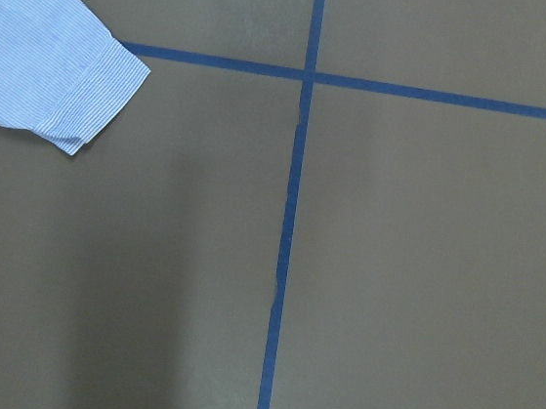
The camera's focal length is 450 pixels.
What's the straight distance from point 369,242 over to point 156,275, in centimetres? 18.6 cm
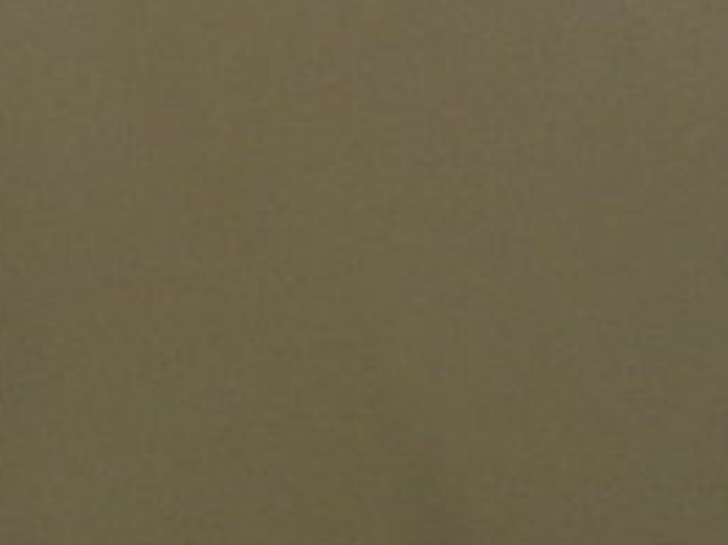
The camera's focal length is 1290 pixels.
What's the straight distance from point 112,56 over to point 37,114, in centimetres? 2.1 cm
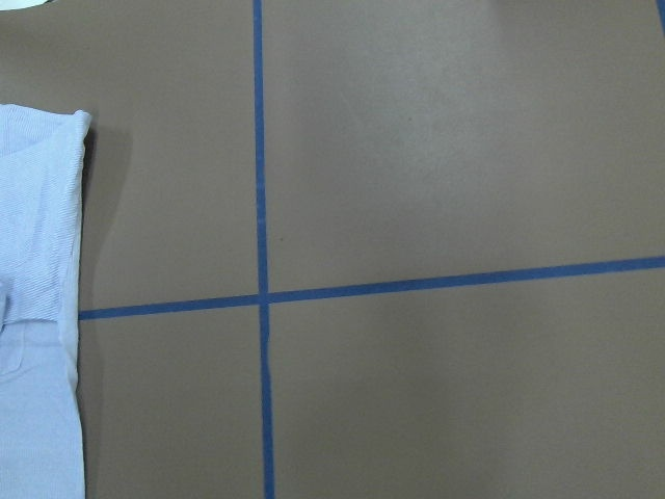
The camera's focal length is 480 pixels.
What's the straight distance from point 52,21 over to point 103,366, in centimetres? 43.2 cm
